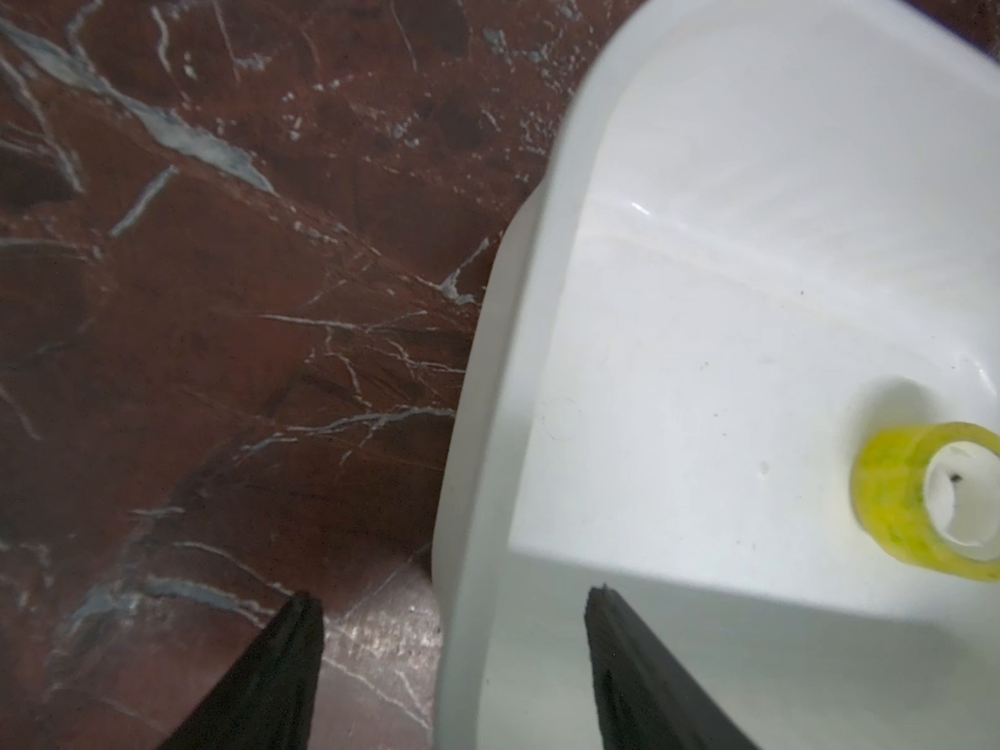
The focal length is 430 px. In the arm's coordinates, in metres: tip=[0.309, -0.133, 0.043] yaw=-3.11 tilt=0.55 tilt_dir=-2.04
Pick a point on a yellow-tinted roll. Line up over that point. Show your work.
Yellow-tinted roll: at (942, 485)
Going straight down, the gripper lands at: (423, 553)
Error right in the picture ≈ 0.183 m
Error up in the picture ≈ 0.009 m
Picture right, in the arm's axes = (cos(yaw), sin(yaw)) = (cos(-3.11), sin(-3.11)) = (-1.000, -0.032)
Picture up, in the arm's axes = (-sin(yaw), cos(yaw)) = (0.032, -1.000)
Move = error right * picture right + error up * picture up = 0.183 * (-1.000, -0.032) + 0.009 * (0.032, -1.000) = (-0.183, -0.015) m
Goal = tip + move = (0.309, -0.133) + (-0.183, -0.015) = (0.126, -0.148) m
Length of the move = sqrt((-0.183)^2 + (-0.015)^2) = 0.184 m
Lined up before the move (within 0.02 m)? 0.184 >= 0.02, so no
